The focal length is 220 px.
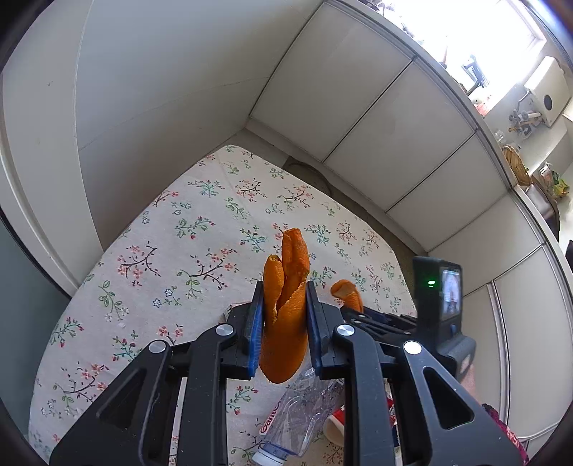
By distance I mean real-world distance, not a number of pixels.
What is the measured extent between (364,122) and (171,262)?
0.844 meters

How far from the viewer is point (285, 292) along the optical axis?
0.342ft

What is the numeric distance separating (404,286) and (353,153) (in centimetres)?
63.8

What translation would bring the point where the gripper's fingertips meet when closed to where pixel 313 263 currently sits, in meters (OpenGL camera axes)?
(0.041, -0.010, -0.205)

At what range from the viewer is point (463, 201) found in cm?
82.3

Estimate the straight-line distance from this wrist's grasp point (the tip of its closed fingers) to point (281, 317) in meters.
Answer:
0.036

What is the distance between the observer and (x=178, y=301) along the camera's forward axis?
0.214 m

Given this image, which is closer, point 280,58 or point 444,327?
point 444,327

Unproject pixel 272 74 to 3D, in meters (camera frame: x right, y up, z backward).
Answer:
(-0.058, 0.648, -0.723)

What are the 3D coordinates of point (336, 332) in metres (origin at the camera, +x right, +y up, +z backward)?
(0.019, -0.037, -0.075)

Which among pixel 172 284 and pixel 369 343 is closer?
pixel 369 343

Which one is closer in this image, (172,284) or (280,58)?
(172,284)

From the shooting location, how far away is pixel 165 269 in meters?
0.225

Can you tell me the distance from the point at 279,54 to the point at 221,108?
326 millimetres

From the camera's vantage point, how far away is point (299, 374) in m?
0.235

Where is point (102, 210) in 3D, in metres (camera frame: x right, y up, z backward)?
(-0.360, 0.046, -0.318)

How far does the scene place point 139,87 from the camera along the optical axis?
0.228 meters

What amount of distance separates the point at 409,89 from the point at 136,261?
3.109 ft

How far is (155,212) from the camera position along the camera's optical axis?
25.5 cm

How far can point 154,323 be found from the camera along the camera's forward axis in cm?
18.7

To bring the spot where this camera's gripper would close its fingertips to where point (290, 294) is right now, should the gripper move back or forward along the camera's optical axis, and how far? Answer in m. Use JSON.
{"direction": "back", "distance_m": 0.027}

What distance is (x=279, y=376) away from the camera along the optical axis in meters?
0.103

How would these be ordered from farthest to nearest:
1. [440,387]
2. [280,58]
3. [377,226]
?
1. [377,226]
2. [280,58]
3. [440,387]

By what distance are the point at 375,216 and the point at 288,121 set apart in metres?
0.636

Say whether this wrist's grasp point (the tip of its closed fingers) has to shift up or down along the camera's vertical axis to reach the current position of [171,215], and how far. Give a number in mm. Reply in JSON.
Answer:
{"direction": "up", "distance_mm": 60}

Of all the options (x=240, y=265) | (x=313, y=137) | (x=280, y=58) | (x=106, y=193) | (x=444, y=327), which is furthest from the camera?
(x=313, y=137)

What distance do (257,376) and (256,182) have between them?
0.304 m
